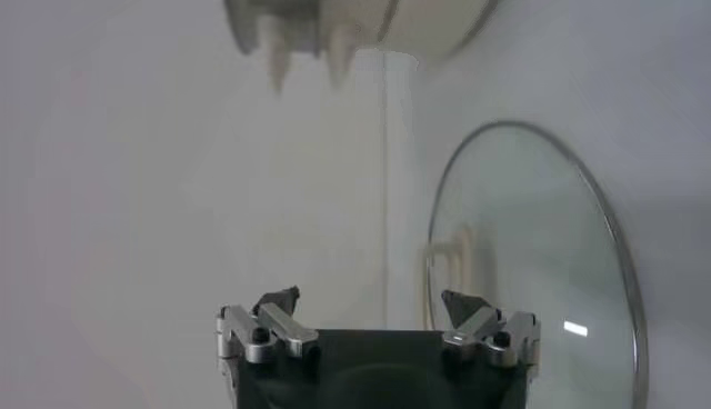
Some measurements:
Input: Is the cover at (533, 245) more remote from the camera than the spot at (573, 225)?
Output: Yes
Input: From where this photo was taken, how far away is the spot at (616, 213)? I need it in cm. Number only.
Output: 20.7
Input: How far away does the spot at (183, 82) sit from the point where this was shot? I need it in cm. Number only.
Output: 61.2
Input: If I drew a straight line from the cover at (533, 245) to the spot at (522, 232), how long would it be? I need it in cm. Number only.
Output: 1.4
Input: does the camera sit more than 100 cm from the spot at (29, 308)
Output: No
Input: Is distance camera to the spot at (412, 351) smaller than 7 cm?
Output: No
